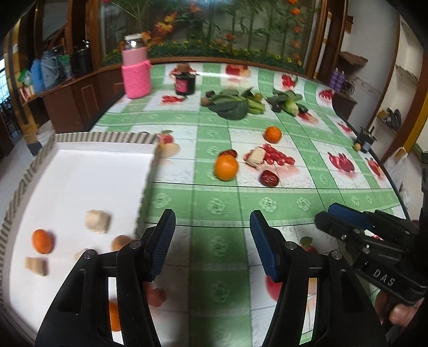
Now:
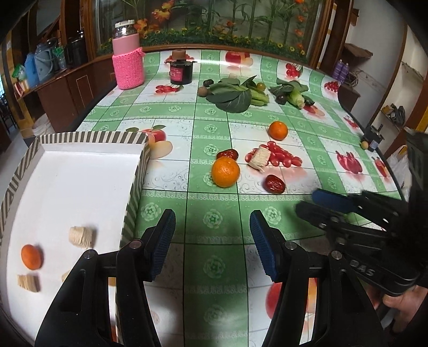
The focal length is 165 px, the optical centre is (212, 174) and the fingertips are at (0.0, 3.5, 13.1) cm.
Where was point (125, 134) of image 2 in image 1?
[138, 135]
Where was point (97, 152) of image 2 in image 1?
[111, 151]
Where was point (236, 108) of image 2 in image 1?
[235, 116]
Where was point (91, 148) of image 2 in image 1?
[106, 147]
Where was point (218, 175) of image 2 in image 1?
[220, 171]
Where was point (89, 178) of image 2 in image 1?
[104, 173]
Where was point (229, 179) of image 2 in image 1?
[229, 174]
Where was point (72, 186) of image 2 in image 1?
[87, 179]
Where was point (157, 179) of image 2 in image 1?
[166, 174]
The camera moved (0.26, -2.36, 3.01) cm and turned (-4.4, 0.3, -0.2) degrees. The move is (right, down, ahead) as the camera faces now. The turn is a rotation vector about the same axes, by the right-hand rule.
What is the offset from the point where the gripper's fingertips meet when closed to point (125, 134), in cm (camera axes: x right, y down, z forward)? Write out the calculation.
In image 1: (138, 135)
Lens distortion: large, but it has little effect on this depth
Corrected for the turn = (138, 135) rotated by (4.4, -0.3, 0.2) degrees = (136, 121)
Disparity in y = 121 - 134 = -13 px
Pixels from centre = 121 - 174 = -53 px
Depth = (focal length * move down - pixels from centre * move ahead) / disparity = (165 * (-2.36) - (-53) * 3.01) / (-13) = (-389.4 - (-159.53)) / (-13) = -229.87 / (-13) = 17.7 cm
Right of the camera: about -10.7 cm
Down from the camera: about -4.9 cm
Offset = (right, down, depth) - fingertips = (-10.7, -4.9, 17.7) - (0.0, 3.5, 13.1) = (-10.7, -8.4, 4.6) cm
Would closing now pinch that exact spot? no
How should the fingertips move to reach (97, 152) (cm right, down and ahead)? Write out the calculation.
In image 1: (111, 151)
Lens distortion: too large to triangulate
Estimated depth: about 19.4 cm
Right of the camera: about -16.5 cm
Down from the camera: about -3.2 cm
Offset = (right, down, depth) - fingertips = (-16.5, -3.2, 19.4) - (0.0, 3.5, 13.1) = (-16.5, -6.7, 6.3) cm
Would closing now pinch that exact spot? no
